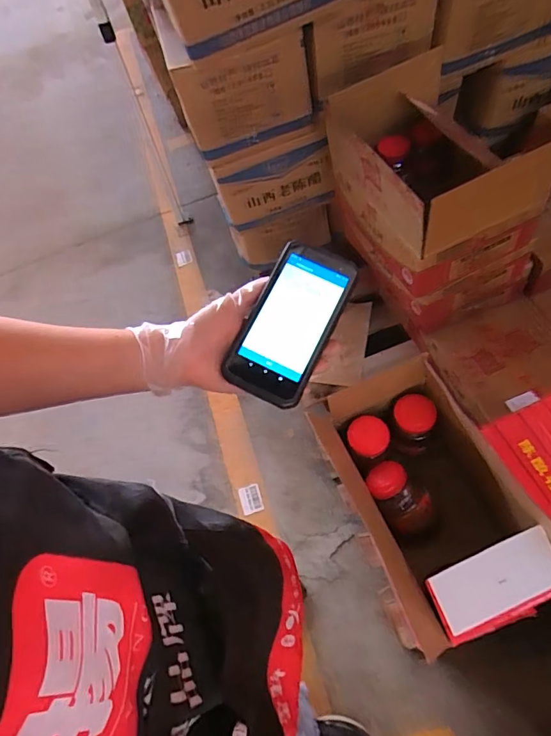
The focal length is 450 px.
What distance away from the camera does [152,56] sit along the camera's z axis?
198.5 cm

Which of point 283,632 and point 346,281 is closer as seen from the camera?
point 346,281

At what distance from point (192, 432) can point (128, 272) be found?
783 millimetres

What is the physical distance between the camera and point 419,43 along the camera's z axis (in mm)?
1105

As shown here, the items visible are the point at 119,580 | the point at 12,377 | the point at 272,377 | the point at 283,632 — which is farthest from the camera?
the point at 283,632

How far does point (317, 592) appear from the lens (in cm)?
113.2

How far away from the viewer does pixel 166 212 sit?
6.013 feet

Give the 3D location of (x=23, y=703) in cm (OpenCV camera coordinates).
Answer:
(-9.2, 12.2, 16.5)

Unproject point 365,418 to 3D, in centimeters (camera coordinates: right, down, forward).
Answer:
(17.5, 9.7, 88.2)

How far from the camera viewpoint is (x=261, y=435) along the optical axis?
134.9 centimetres

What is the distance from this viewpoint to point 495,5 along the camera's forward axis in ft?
3.616

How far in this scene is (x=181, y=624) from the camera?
352 mm

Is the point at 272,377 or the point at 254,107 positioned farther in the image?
the point at 254,107

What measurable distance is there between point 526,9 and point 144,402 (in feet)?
4.810

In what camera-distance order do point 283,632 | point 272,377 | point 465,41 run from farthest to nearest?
point 465,41 > point 283,632 > point 272,377

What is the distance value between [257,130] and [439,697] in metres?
1.341

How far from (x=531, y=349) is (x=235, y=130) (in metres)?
0.888

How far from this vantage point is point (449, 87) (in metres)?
1.218

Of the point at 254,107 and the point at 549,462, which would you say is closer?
the point at 549,462

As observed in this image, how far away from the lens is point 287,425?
1.333 m

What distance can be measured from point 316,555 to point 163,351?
93.8 cm

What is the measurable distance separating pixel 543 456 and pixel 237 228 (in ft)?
3.097

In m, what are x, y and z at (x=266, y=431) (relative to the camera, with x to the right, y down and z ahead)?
(-0.027, 0.187, 1.348)
